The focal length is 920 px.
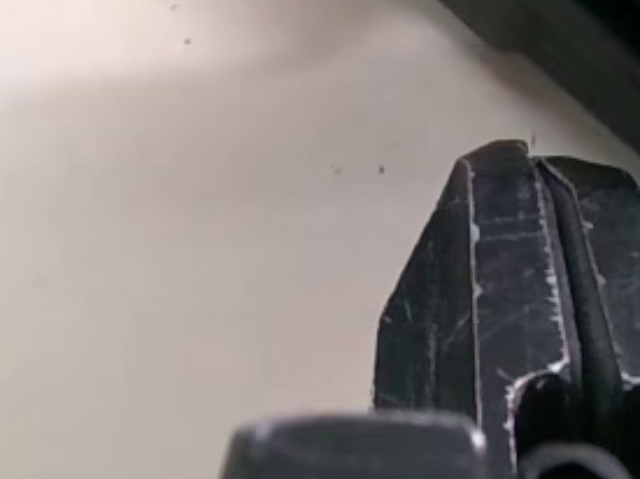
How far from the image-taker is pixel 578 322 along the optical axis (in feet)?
0.215

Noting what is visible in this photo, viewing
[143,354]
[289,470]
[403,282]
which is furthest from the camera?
[143,354]

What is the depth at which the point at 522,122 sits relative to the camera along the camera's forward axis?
109 millimetres

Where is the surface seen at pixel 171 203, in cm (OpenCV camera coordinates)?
(-1.6, -0.4, 10.9)

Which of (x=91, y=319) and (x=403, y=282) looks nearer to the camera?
(x=403, y=282)

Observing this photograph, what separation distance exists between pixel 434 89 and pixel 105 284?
0.143 ft

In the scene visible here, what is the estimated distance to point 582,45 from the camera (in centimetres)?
9.0

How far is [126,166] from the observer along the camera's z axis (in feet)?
0.361

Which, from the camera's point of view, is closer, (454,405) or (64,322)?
(454,405)

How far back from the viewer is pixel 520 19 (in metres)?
0.098

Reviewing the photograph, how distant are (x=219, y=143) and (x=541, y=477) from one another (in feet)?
0.216

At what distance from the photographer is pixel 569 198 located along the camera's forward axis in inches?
2.98

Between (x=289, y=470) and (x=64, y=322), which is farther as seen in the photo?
(x=64, y=322)

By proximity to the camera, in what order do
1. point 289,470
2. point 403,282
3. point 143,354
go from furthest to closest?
point 143,354 → point 403,282 → point 289,470

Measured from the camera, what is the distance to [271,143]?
0.363 feet

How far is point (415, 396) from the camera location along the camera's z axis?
0.063m

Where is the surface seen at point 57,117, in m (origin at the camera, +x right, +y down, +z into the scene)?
(-0.030, -0.014, 0.111)

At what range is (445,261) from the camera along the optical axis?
0.234 ft

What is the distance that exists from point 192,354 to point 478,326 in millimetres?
48

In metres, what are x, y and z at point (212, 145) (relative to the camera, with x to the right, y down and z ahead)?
(-0.012, -0.011, 0.110)

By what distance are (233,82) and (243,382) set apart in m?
0.035

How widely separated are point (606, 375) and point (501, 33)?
5.5 cm
